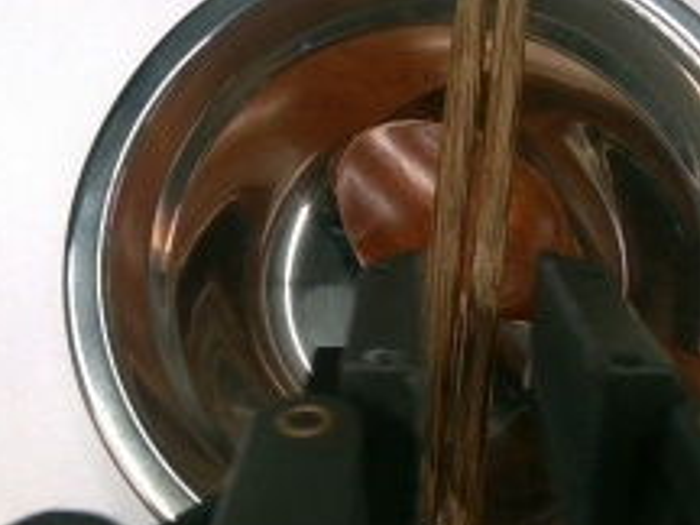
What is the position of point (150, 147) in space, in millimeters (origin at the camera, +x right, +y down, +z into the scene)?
(-40, -23, 146)

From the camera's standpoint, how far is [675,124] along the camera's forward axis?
0.14m

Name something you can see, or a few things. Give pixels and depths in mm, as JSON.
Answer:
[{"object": "wooden spoon", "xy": [393, 192], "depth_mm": 166}, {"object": "bowl", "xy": [296, 277], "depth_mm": 175}]

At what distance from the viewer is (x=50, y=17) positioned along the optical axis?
21.6 centimetres

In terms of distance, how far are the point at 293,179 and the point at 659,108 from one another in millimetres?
85

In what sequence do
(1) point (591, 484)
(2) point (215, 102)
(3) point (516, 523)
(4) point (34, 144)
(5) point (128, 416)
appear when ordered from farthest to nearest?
(4) point (34, 144), (2) point (215, 102), (5) point (128, 416), (3) point (516, 523), (1) point (591, 484)

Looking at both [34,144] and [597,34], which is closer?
[597,34]

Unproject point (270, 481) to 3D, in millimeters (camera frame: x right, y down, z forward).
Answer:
(-7, 19, 61)

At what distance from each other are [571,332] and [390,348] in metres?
0.02

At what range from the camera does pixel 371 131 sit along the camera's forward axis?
6.83 inches

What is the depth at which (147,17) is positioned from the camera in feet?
0.70

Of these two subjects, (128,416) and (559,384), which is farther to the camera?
(128,416)

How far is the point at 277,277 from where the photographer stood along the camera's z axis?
0.17m

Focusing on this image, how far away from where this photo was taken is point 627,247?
156 millimetres

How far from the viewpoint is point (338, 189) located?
17.2 cm

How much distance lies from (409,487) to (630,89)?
10.8 cm

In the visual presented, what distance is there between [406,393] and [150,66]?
102mm

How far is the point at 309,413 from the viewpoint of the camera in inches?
2.81
